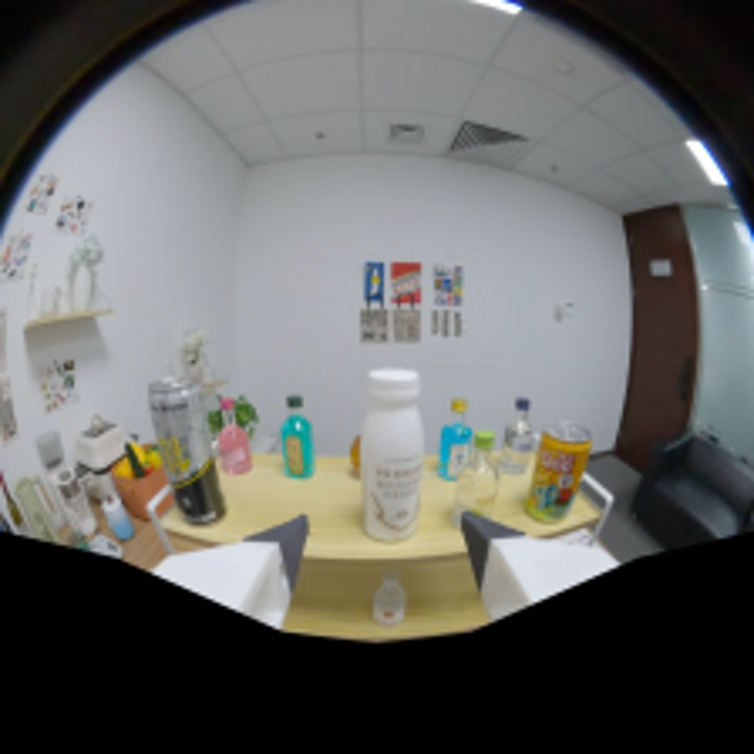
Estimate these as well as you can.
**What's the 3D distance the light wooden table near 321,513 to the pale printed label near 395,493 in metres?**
Approximately 0.099 m.

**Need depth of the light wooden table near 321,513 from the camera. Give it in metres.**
The camera is 0.274 m from the light wooden table near 321,513.

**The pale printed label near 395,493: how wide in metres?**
Somewhere near 0.042 m.

